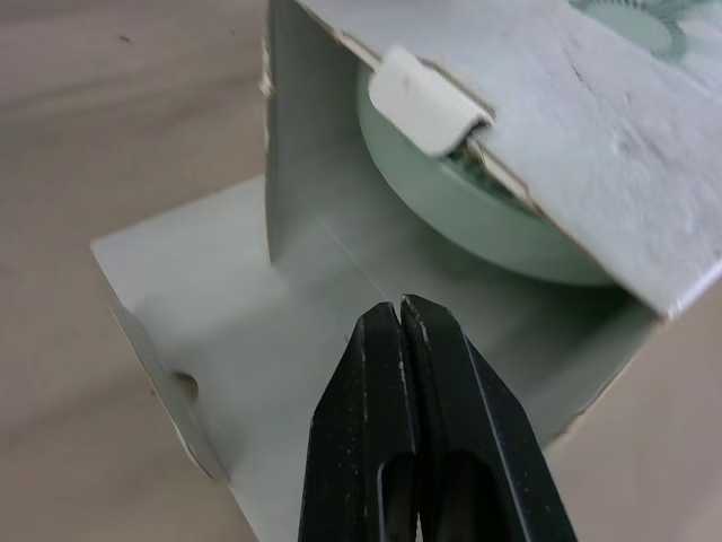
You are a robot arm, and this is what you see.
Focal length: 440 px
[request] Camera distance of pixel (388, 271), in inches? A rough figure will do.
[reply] Somewhere near 7 inches.
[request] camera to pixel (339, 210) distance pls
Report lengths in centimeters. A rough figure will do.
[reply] It's about 18 centimeters away.
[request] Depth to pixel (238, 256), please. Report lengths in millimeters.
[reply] Pixel (238, 256) sits about 170 millimeters away.
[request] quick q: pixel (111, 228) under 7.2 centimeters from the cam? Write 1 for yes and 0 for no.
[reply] 0
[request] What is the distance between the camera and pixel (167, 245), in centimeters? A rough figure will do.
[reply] 17 centimeters, roughly.
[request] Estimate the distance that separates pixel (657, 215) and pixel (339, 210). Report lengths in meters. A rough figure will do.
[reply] Roughly 0.12 meters in a straight line.
